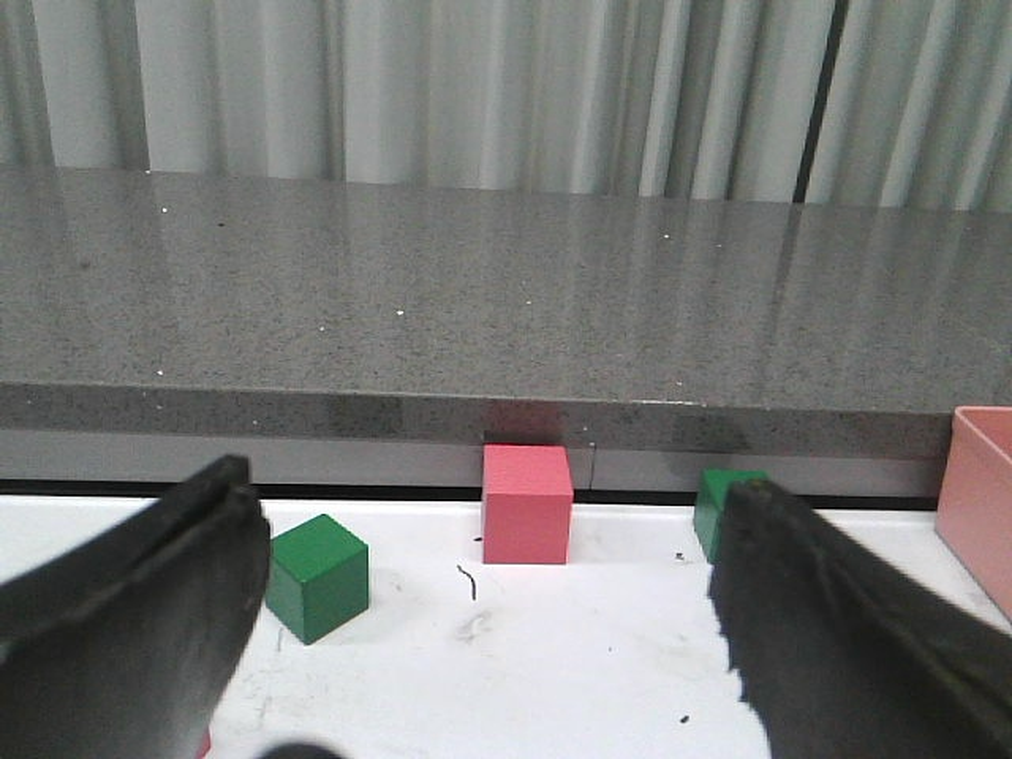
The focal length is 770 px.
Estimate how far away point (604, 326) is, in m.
0.699
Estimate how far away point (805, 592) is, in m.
0.088
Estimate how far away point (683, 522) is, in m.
0.598
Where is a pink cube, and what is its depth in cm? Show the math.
Location: (528, 483)
Edges: (527, 446), (527, 563)
Span in the image = 563 - 446 = 117 px
Physical span ~ 8.2 cm
Depth = focal length * physical span / span in the image = 770 * 8.2 / 117 = 54.0 cm
